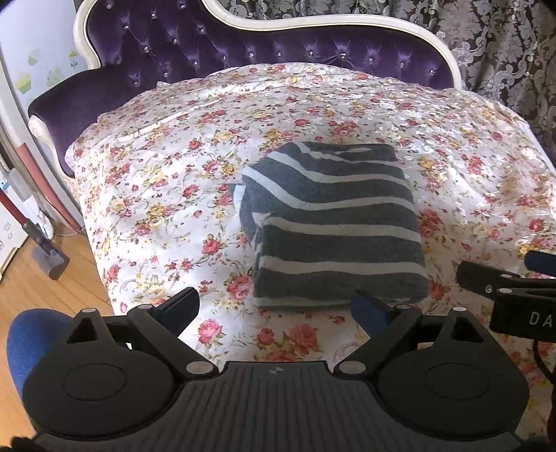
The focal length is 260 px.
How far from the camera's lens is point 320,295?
202mm

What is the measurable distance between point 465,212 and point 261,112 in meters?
0.384

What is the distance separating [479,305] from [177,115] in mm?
604

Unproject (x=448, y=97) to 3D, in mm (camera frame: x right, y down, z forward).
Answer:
(493, -384, 544)

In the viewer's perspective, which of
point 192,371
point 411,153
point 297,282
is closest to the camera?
point 192,371

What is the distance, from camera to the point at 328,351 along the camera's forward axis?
19.9cm

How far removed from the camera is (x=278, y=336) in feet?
0.691

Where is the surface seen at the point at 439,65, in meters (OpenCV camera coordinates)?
(0.504, -0.511, 0.553)

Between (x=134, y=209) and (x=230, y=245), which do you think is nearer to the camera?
(x=230, y=245)

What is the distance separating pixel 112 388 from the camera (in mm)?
45

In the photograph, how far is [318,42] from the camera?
0.611 meters

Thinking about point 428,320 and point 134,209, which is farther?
point 134,209

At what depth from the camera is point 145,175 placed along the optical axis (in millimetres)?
389

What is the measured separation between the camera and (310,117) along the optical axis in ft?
1.377

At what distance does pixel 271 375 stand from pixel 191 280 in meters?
0.219

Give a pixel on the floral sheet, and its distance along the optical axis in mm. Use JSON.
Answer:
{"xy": [166, 187], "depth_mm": 371}

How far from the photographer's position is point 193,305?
0.433 feet

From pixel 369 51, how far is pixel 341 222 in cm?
66.5
